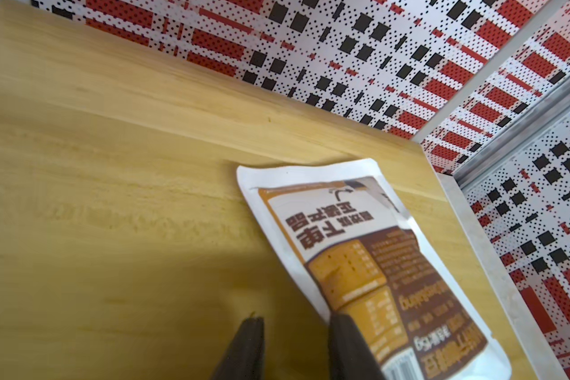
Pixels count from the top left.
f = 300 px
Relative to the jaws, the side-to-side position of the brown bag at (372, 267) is 1.2 inches to the right.
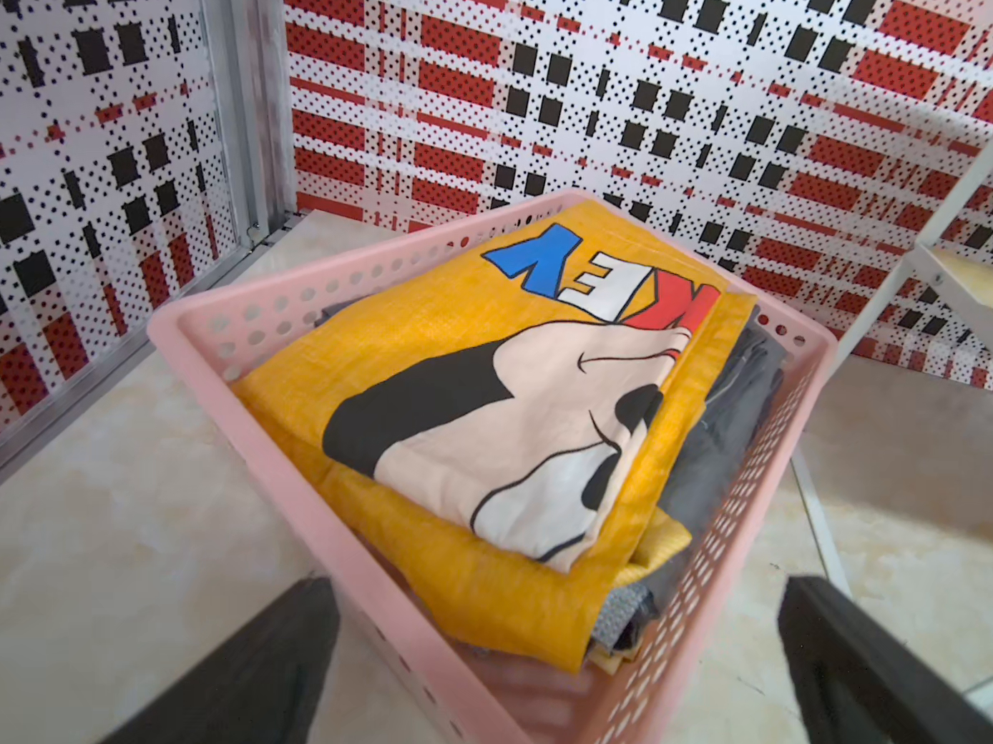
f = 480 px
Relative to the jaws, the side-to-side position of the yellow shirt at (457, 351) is 2.1 inches to the left.
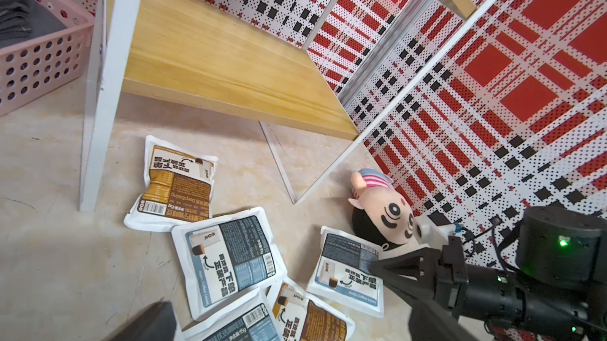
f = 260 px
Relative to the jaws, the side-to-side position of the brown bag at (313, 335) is 1.0 inches to the right.
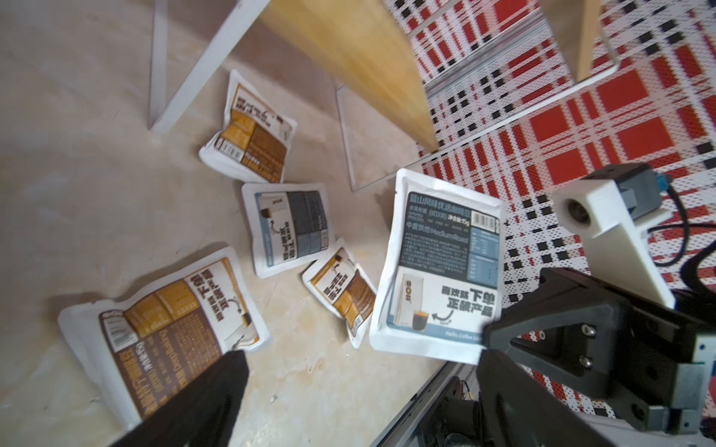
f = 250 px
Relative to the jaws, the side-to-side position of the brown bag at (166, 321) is 5.5 inches to the left.
